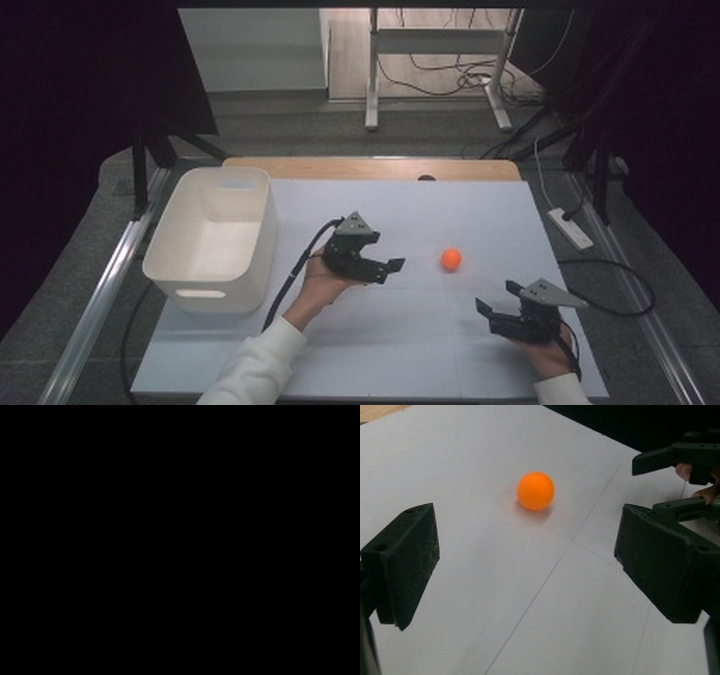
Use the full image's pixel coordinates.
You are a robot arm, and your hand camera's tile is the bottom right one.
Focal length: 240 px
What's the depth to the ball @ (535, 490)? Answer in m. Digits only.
0.243
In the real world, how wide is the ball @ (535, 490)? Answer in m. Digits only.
0.038
